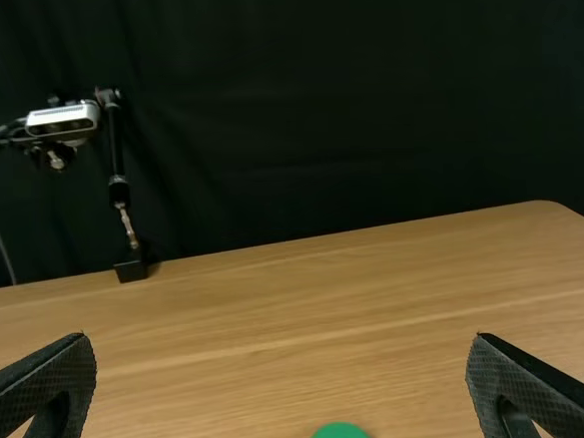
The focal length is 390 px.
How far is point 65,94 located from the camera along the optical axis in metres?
0.653

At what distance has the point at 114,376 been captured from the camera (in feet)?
1.421

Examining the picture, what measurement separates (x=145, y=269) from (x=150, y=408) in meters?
0.266

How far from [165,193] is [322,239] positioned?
0.315m

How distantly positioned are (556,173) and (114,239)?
2.749ft

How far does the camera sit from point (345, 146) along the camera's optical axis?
69.4 cm

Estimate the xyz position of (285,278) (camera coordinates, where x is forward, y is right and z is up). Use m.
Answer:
(0.563, -0.009, -0.085)

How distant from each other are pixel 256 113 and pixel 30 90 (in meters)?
0.397

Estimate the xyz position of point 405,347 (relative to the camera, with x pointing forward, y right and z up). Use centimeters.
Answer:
(41.8, 12.0, -13.6)

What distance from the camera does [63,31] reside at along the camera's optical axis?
0.612 meters

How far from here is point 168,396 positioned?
1.310ft

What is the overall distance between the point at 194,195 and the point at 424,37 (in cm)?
48.2

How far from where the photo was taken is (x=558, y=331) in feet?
1.347

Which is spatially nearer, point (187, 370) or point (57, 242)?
point (187, 370)

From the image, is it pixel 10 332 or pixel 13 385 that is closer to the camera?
pixel 13 385

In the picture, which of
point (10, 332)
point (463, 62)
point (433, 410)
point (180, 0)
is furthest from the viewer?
point (463, 62)

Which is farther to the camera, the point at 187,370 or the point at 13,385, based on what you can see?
the point at 187,370

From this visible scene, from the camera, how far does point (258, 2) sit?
59.6cm

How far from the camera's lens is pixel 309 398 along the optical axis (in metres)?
0.377

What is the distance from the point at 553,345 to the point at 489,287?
0.333ft

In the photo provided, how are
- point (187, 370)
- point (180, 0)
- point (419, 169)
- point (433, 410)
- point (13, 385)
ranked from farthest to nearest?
1. point (419, 169)
2. point (180, 0)
3. point (187, 370)
4. point (433, 410)
5. point (13, 385)

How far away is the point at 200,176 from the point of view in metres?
0.723

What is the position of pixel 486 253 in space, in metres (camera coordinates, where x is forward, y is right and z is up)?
(0.553, 0.272, -0.048)
